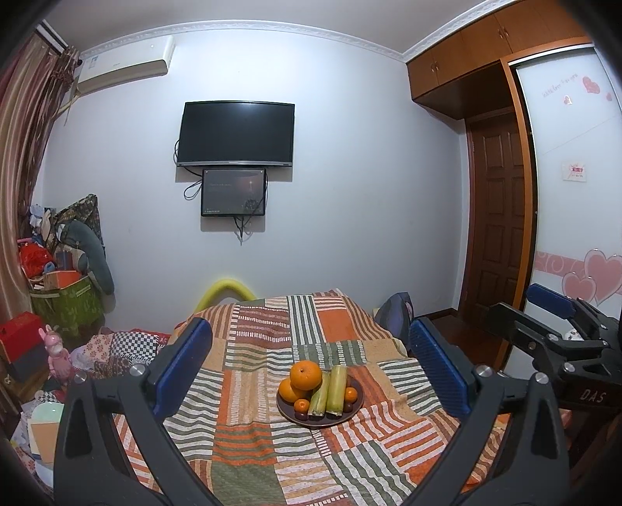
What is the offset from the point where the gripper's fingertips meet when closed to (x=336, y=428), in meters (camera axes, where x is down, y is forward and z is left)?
(0.306, 0.238, -0.047)

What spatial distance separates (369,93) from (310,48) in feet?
1.96

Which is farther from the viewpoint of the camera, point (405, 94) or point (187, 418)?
point (405, 94)

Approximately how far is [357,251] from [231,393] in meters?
1.39

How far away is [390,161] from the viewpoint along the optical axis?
168.8 cm

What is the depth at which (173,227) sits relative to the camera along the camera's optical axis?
4.322 ft

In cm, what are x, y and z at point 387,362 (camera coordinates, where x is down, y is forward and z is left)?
(30.7, 59.1, -21.0)

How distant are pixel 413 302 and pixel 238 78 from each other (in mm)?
2272

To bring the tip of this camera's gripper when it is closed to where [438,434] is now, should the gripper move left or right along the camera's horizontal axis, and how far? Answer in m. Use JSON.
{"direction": "right", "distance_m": 0.243}

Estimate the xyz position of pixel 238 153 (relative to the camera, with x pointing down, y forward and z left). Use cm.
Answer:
(-58.4, 130.1, 44.0)

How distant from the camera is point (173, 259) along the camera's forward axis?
1.35m

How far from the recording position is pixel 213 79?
122.1 centimetres

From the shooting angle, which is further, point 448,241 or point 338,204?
point 448,241

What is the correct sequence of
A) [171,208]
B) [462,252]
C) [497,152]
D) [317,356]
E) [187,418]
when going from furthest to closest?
[462,252], [497,152], [171,208], [317,356], [187,418]

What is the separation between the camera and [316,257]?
162.6 centimetres

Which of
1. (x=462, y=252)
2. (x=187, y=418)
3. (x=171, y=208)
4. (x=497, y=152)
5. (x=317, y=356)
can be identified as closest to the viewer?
(x=187, y=418)

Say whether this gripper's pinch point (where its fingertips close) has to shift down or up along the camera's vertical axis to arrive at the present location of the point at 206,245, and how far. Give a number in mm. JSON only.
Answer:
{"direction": "up", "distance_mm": 75}

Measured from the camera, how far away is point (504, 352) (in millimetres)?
969

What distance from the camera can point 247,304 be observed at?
820 mm

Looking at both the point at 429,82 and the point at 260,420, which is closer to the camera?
the point at 260,420

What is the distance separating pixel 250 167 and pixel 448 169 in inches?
69.03

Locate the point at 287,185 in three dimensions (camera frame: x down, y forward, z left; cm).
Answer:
(-42.3, 149.6, 15.8)

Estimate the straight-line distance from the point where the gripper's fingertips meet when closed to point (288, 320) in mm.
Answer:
698

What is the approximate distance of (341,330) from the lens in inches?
30.24

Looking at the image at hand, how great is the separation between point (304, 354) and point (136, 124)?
1696 mm

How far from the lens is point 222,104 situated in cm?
121.7

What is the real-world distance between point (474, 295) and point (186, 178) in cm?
255.9
